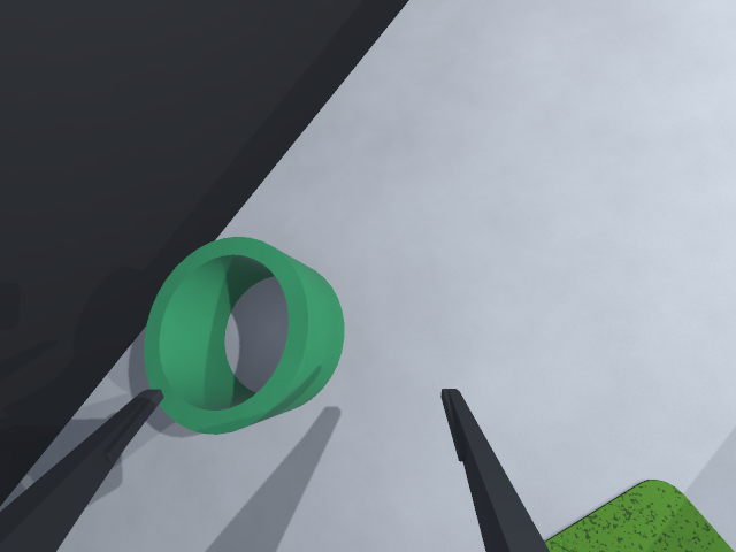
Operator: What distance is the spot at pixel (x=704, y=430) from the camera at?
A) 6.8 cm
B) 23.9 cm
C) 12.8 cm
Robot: C)
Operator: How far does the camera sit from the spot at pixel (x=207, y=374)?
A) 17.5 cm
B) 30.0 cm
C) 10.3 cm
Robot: A)
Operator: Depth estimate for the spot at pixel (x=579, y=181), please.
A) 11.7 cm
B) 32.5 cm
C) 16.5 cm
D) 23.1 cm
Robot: C)
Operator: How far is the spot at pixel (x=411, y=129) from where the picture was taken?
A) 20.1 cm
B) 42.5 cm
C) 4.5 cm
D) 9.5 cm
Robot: A)
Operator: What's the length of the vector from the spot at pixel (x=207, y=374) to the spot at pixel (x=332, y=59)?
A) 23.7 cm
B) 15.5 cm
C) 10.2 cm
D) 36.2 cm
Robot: D)
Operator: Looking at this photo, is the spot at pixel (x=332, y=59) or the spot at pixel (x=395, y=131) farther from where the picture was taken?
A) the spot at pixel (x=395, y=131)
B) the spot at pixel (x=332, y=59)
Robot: B)
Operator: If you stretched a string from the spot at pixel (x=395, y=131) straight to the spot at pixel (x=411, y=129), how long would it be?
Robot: 1.1 cm
